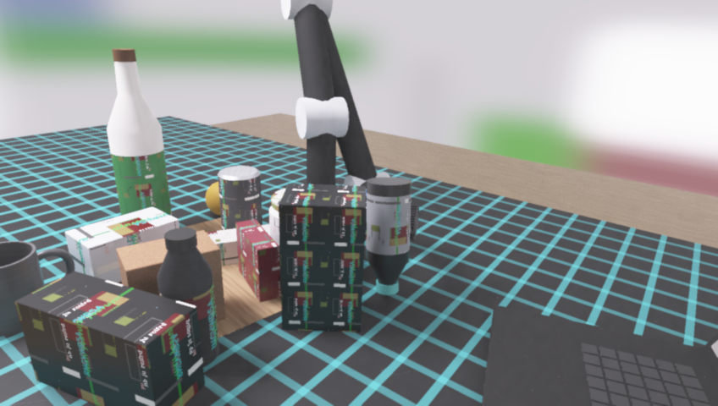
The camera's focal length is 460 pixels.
Input: Could you estimate how far the box at (322,256) is from the camera, in metres? Tell me briefly.
Output: Roughly 0.514m from the viewpoint.
Input: In this image, is the point at (707,362) over 0.4m away from the camera? (yes/no)
Output: Yes
Input: For the bottle at (136,143) and the mug at (22,278), whose distance to the camera is larger? Tell me briefly.
Output: Farther: the bottle
Input: Report the depth value at the can at (240,195). Answer in metres. Tell me briefly.
Output: Roughly 0.710m from the viewpoint.
Input: Camera-to-point at (255,245) range, in metres? Tell me briefly.
Output: Somewhere near 0.584m.
Input: So how far away from us is the point at (67,366) in this picture, in metres? Tell me briefly.
Output: The point at (67,366) sits about 0.430m away.
Input: How much more depth does the point at (579,322) have than the point at (632,393), in metres? Tell me briefly.
Output: I'd say 0.111m.
